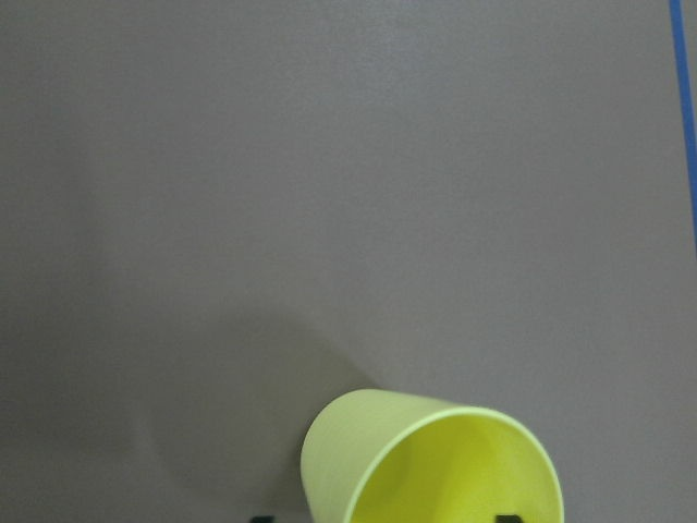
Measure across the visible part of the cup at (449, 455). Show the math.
True span ≈ 9.2 cm
Opposite edges: (301, 455), (547, 455)
Span in the image = 547 - 301 = 246 px
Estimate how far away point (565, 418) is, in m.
0.263
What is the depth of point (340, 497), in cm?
15.1
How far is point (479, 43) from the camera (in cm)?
25.4
